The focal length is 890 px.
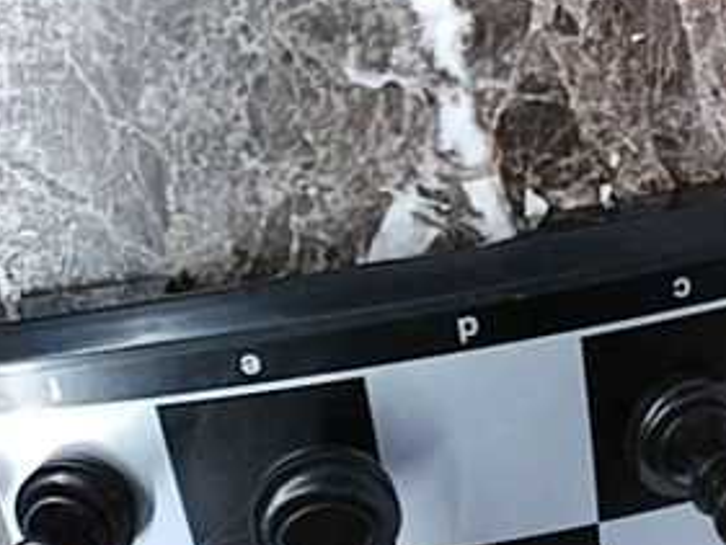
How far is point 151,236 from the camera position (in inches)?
5.51

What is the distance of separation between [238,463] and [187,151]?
0.049 meters

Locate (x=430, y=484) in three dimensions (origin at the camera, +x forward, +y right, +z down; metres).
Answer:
(0.131, 0.010, 0.032)

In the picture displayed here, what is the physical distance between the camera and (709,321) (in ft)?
0.408

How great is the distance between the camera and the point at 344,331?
0.125 m

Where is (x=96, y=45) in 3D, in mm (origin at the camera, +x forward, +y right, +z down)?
(132, -42, -35)

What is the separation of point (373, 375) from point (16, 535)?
67 millimetres

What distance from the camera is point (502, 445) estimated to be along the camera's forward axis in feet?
0.425

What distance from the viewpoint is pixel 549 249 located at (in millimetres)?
124

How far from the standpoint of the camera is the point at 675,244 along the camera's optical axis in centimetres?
12.2

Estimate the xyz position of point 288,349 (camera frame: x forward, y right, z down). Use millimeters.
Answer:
(126, -11, 11)

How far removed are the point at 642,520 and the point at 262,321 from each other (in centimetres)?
6.7

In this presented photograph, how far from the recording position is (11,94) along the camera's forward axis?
134mm

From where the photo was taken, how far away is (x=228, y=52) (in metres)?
0.132

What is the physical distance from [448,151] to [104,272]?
59 millimetres

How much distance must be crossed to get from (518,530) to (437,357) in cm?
3.2

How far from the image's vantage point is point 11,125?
136mm
